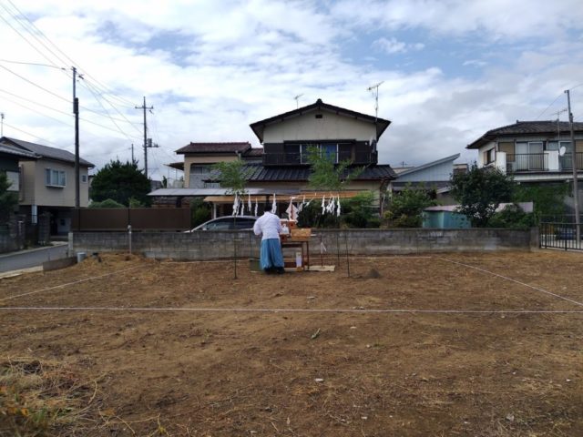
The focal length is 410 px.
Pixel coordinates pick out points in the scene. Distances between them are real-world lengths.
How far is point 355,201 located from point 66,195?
21.7m

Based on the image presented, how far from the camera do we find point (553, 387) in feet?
10.1

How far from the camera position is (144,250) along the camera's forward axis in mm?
12172

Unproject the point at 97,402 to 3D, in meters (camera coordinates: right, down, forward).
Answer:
(-1.37, 1.30, 2.93)

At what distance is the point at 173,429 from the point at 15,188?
24028 mm

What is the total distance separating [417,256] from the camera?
38.0ft

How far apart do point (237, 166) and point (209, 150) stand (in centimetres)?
1271

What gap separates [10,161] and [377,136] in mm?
19282

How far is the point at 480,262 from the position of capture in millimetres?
10148

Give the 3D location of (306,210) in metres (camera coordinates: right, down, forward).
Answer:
(0.50, -0.26, 13.71)

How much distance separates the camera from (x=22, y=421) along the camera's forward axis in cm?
250

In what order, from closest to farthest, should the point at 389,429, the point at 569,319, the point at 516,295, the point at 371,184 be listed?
the point at 389,429
the point at 569,319
the point at 516,295
the point at 371,184

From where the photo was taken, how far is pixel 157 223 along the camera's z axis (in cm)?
1283

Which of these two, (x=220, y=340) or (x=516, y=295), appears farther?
(x=516, y=295)

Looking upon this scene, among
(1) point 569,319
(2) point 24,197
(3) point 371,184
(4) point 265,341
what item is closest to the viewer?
(4) point 265,341

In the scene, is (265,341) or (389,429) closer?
(389,429)

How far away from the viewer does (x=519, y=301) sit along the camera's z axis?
5.93 meters

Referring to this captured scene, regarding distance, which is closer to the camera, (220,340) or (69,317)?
(220,340)

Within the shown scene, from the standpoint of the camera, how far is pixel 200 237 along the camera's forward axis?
11.9 m

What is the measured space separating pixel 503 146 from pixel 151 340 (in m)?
21.6

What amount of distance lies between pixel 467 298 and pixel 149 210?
9.66m

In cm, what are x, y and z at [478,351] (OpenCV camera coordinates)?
(173, 123, 384)

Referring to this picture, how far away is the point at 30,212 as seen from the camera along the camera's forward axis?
24516 millimetres
